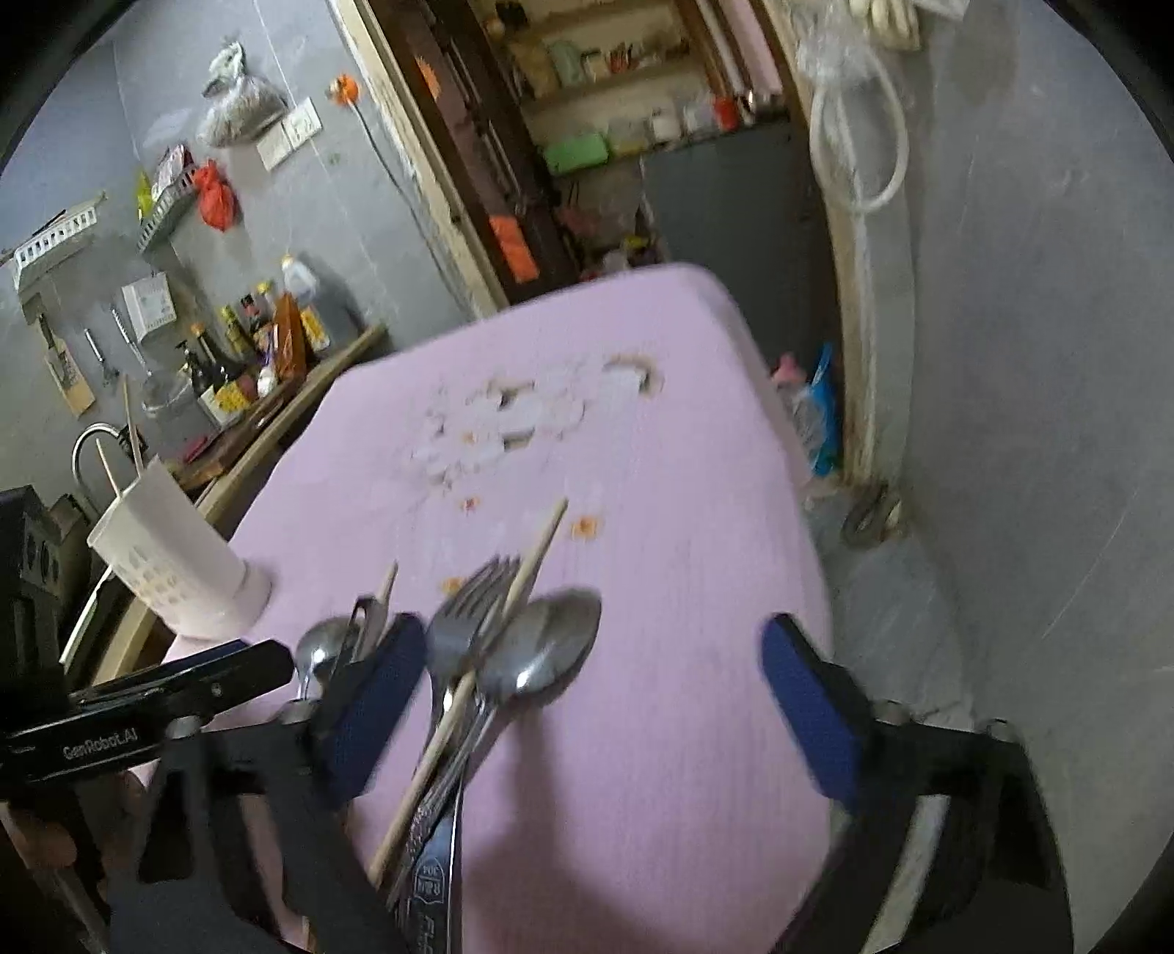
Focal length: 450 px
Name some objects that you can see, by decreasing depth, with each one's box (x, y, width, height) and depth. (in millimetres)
green plastic container: [543, 131, 66, 44]; 1452 mm
white detergent bottle: [281, 255, 77, 105]; 759 mm
wooden chopstick: [368, 498, 200, 388]; 176 mm
metal spoon: [294, 616, 55, 84]; 176 mm
metal fork: [426, 556, 94, 173]; 154 mm
metal spoon: [386, 589, 216, 311]; 149 mm

